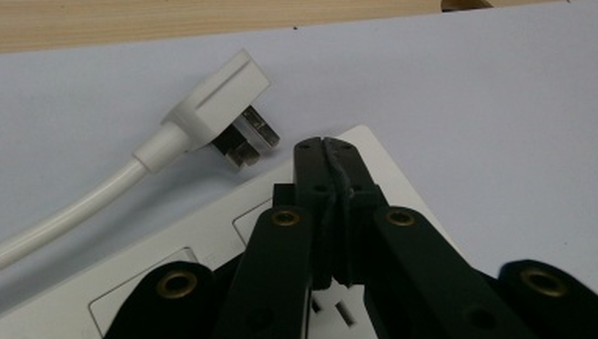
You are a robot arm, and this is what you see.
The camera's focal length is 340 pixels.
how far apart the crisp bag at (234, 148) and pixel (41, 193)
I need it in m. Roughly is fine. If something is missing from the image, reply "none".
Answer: none
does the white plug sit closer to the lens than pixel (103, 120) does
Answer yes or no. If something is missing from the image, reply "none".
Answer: Yes
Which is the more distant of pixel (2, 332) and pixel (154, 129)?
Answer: pixel (154, 129)
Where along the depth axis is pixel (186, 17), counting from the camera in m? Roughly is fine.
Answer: 0.19
